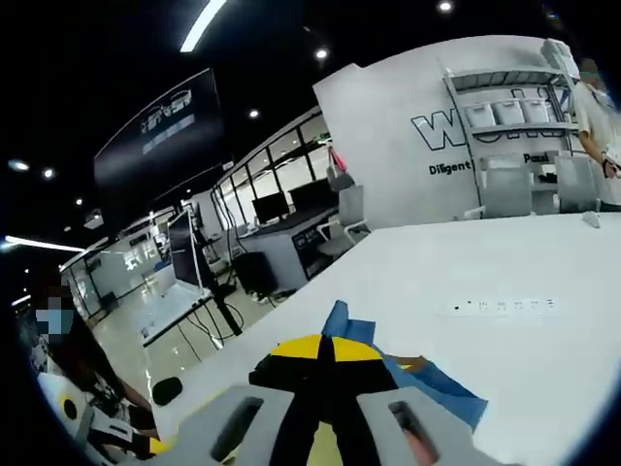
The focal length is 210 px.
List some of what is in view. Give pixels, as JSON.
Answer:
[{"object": "blue cloth", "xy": [427, 384]}, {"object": "person", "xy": [597, 108]}]

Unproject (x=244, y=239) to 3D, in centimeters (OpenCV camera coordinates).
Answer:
(-104.2, -5.7, 258.3)

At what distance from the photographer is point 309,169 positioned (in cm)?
375.7

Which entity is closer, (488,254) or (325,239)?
(488,254)

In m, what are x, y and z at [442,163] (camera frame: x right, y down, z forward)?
(1.435, -0.956, 2.012)

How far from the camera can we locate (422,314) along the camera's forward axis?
0.373m

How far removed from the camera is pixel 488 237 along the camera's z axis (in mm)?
549

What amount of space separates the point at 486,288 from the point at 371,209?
2483mm

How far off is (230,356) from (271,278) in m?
2.153

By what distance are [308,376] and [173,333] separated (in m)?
3.000

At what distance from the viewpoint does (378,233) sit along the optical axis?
3.263 ft

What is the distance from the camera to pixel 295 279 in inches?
90.74

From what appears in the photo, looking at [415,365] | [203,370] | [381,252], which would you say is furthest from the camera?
[381,252]

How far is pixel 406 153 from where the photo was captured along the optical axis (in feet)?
7.300

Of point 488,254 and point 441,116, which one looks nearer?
point 488,254

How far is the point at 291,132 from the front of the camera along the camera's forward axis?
143.35 inches

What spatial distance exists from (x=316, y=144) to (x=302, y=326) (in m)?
3.615

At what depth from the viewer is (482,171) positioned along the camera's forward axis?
4.306 feet
